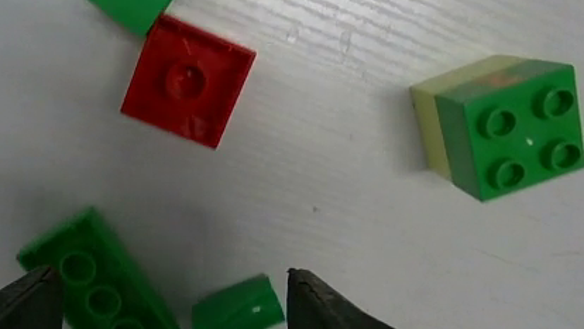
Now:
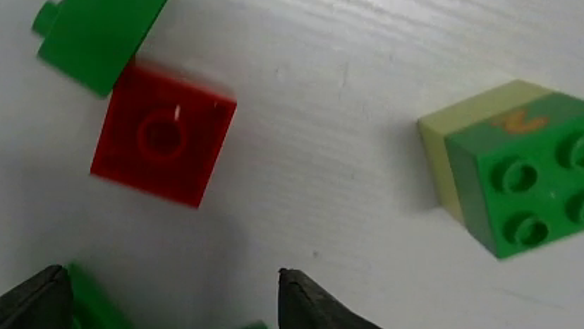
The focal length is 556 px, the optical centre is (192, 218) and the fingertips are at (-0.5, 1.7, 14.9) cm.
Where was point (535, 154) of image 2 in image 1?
[514, 104]
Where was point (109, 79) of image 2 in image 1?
[145, 23]
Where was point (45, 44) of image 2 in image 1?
out of view
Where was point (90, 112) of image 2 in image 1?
[123, 57]
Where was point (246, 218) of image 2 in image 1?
[254, 172]
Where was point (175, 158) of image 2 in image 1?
[198, 102]
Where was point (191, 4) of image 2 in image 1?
out of view
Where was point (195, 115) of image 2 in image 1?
[218, 63]
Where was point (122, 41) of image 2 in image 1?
out of view
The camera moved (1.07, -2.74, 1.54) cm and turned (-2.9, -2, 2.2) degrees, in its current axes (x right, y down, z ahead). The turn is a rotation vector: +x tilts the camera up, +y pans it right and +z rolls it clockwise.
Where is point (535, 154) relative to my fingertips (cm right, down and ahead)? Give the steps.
In image 1: (514, 104)
Lens distortion: small
Without the rotation = (514, 104) rotated by (2.9, 2, -2.2) degrees = (539, 58)
Parallax in y = 58 − 154 = -96 px
Pixels from centre = 58 − 218 = -160 px
Depth = (focal length × move down − pixels from centre × move ahead) ÷ parallax = (556 × (-2.74) − (-160) × 1.54) ÷ (-96) = (-1523.44 − (-246.4)) ÷ (-96) = -1277.04 ÷ (-96) = 13.3 cm
Right of the camera = (x − centre x) × depth ÷ focal length = (535 − 192) × 13.3 ÷ 556 = 8.2 cm
Down from the camera = (y − centre y) × depth ÷ focal length = (154 − 218) × 13.3 ÷ 556 = -1.5 cm
From the fingertips = (right, down, depth) − fingertips = (8.2, -1.5, 13.3) − (-0.5, 1.7, 14.9) = (8.7, -3.2, -1.6) cm
Would closing now pinch that exact spot? no
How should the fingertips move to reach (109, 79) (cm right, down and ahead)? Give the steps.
In image 1: (145, 23)
Lens distortion: small
Without the rotation = (145, 23) rotated by (2.9, 2, -2.2) degrees = (156, -7)
Parallax in y = -7 − 79 = -86 px
Pixels from centre = -7 − 218 = -225 px
Depth = (focal length × move down − pixels from centre × move ahead) ÷ parallax = (556 × (-2.74) − (-225) × 1.54) ÷ (-86) = (-1523.44 − (-346.5)) ÷ (-86) = -1176.94 ÷ (-86) = 13.7 cm
Right of the camera = (x − centre x) × depth ÷ focal length = (109 − 192) × 13.7 ÷ 556 = -2.0 cm
Down from the camera = (y − centre y) × depth ÷ focal length = (79 − 218) × 13.7 ÷ 556 = -3.4 cm
From the fingertips = (right, down, depth) − fingertips = (-2.0, -3.4, 13.7) − (-0.5, 1.7, 14.9) = (-1.5, -5.1, -1.2) cm
Would closing now pinch that exact spot? no
